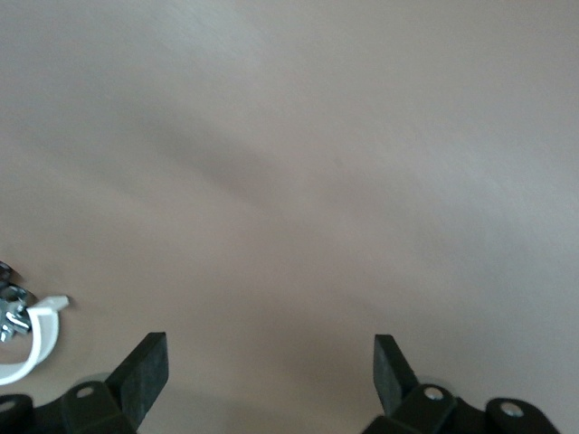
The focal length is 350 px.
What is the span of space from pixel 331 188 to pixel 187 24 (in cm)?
17.5

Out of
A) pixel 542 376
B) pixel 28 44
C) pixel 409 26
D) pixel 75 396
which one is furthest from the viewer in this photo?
pixel 542 376

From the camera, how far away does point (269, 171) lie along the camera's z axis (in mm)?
305

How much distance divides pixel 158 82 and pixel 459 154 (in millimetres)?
256

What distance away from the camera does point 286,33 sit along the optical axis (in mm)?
272

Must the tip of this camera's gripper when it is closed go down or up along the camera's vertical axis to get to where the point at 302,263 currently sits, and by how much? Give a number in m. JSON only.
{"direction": "up", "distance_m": 0.023}

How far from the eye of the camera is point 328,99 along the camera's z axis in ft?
0.930

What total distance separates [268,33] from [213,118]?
0.080 meters

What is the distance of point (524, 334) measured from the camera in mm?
329

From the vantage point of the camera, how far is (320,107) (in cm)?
28.6

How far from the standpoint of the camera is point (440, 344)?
340 millimetres

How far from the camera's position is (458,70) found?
269 mm

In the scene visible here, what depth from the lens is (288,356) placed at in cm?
35.8

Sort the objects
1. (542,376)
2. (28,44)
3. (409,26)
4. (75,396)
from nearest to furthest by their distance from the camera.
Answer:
(75,396) < (409,26) < (28,44) < (542,376)

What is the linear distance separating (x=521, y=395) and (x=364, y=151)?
0.966ft

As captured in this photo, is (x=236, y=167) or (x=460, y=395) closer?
(x=236, y=167)

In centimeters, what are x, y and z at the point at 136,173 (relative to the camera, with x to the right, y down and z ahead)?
(-14.1, -4.3, 31.5)

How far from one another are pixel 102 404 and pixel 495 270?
32.0 centimetres

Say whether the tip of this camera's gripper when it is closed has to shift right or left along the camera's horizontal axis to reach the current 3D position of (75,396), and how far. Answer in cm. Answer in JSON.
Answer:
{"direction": "left", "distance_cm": 5.3}

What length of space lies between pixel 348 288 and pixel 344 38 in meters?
0.215

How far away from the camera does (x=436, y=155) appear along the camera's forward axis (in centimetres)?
28.9

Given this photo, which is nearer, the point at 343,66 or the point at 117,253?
the point at 343,66

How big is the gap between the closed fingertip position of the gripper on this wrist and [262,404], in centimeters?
25.6

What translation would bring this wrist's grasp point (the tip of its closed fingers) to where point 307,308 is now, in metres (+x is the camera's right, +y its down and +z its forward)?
(0.025, 0.023, 0.176)

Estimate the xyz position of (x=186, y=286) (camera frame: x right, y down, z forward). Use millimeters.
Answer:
(-104, 64, 344)

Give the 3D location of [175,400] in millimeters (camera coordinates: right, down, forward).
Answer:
(-131, 200, 387)
